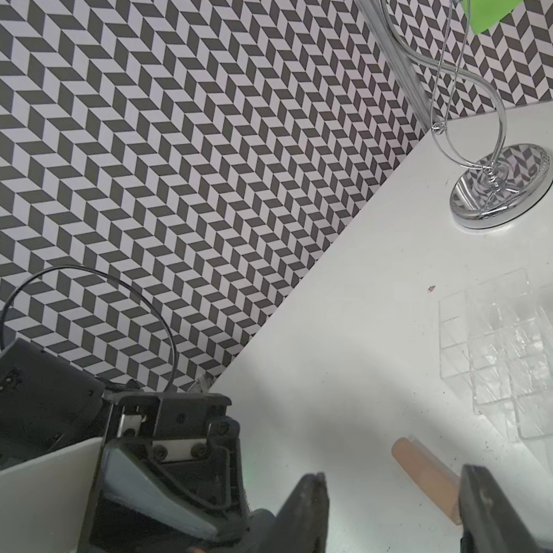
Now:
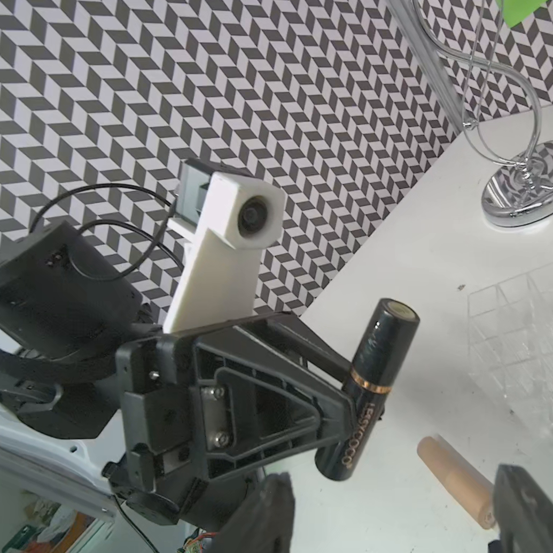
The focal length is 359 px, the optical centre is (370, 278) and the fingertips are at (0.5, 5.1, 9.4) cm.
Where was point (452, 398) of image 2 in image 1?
[425, 399]
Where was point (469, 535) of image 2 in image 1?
[443, 531]
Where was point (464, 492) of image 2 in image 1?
[437, 490]
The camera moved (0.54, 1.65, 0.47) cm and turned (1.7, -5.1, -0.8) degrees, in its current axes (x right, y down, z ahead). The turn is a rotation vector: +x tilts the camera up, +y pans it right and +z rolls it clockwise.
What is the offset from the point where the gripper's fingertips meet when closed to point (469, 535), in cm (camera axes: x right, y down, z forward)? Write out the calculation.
In image 1: (443, 531)
Lens distortion: small, but non-square pixels can throw off triangulation
Depth by eye ≈ 25.8 cm
Right of the camera ≈ 7.0 cm
Down from the camera ≈ 17.2 cm
From the fingertips = (right, down, depth) - fingertips = (7.0, 17.2, 25.8) - (0.5, 5.1, 9.4) = (6.5, 12.1, 16.4) cm
Is that point where the fingertips would close? no
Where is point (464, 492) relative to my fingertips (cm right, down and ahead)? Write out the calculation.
In image 1: (437, 490)
Lens distortion: small, but non-square pixels can throw off triangulation
Depth by eye ≈ 26.6 cm
Right of the camera ≈ 6.9 cm
Down from the camera ≈ 14.8 cm
From the fingertips = (right, down, depth) - fingertips = (6.9, 14.8, 26.6) - (0.5, 5.1, 9.4) = (6.4, 9.7, 17.2) cm
Is that point where the fingertips would close? no
